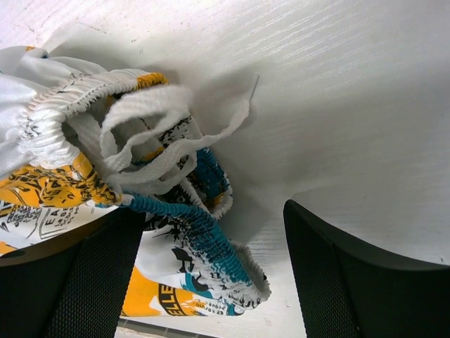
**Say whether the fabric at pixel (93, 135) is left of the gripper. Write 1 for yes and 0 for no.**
1

